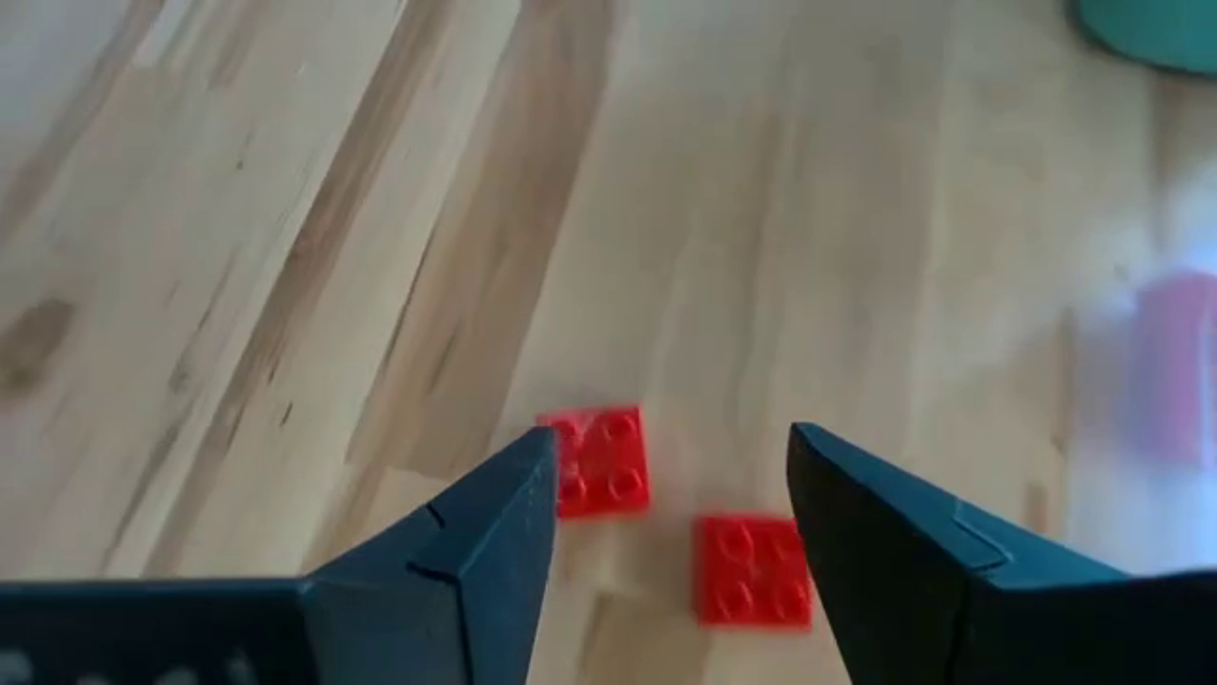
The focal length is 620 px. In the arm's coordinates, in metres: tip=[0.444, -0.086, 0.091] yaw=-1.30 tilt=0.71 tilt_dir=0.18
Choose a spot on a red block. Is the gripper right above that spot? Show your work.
Red block: at (753, 579)
Where the gripper would land: (633, 497)
Offset right in the picture ≈ 0.036 m
Offset up in the picture ≈ -0.023 m
Picture right, in the arm's axes = (cos(yaw), sin(yaw)) = (cos(-1.30), sin(-1.30)) = (0.267, -0.964)
Picture up, in the arm's axes = (-sin(yaw), cos(yaw)) = (0.964, 0.267)
Move = offset right * picture right + offset up * picture up = 0.036 * (0.267, -0.964) + (-0.023) * (0.964, 0.267) = (-0.013, -0.041) m
Goal = tip + move = (0.444, -0.086) + (-0.013, -0.041) = (0.431, -0.127) m
Distance to move = sqrt((-0.013)^2 + (-0.041)^2) = 0.043 m
Lined up (within 0.02 m)? 0.043 >= 0.02, so no
